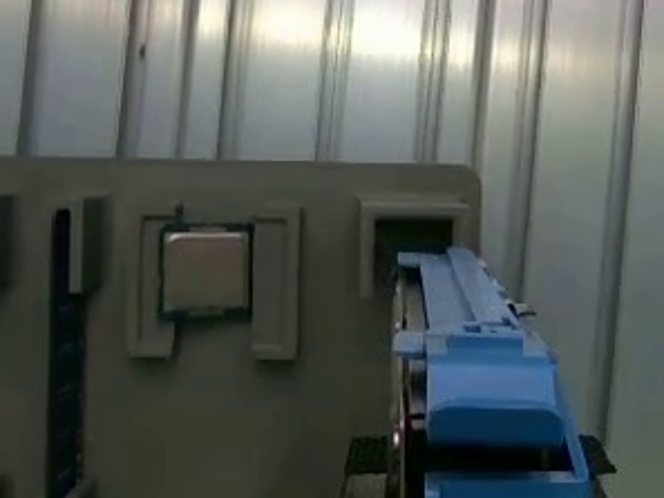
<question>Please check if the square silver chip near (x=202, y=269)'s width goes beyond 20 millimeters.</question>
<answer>yes</answer>
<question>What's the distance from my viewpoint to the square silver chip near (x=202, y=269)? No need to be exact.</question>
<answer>about 34 centimeters</answer>
